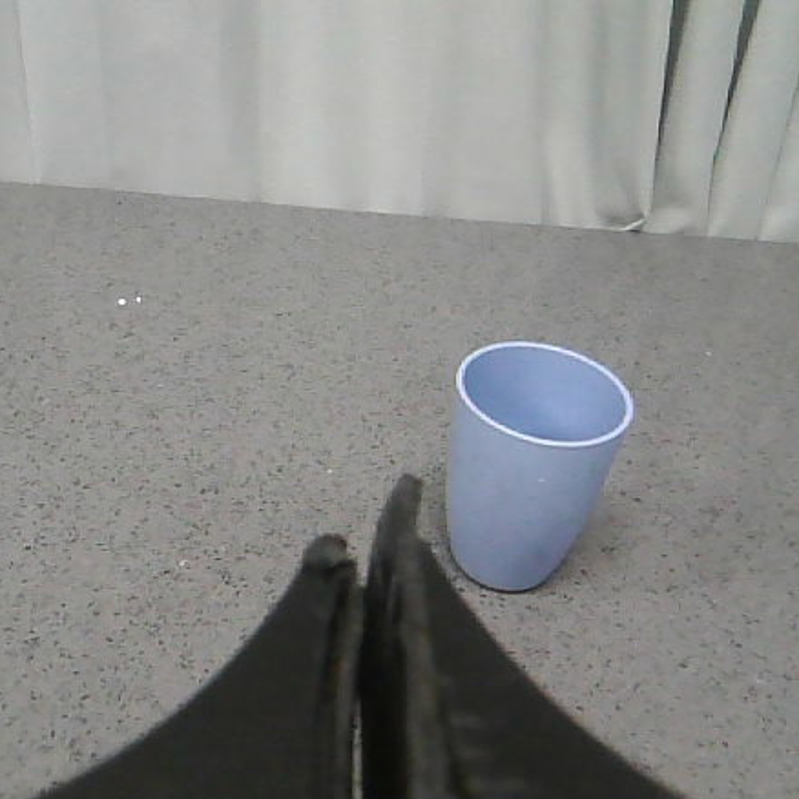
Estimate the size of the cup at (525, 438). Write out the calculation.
Actual size ≈ 12.0 cm
Edge pixels: (467, 574), (565, 348)
Size in the image = sqrt((565 - 467)^2 + (574 - 348)^2) = 246 px
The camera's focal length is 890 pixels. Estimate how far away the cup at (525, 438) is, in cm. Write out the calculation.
Distance from the camera = focal length * actual size / size in the image = 890 * 12.0 / 246 = 43.4 cm
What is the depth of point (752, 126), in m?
0.758
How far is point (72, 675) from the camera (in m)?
0.380
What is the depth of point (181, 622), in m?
0.408
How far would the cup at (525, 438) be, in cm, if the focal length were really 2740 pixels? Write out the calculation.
Distance from the camera = focal length * actual size / size in the image = 2740 * 12.0 / 246 = 133.7 cm
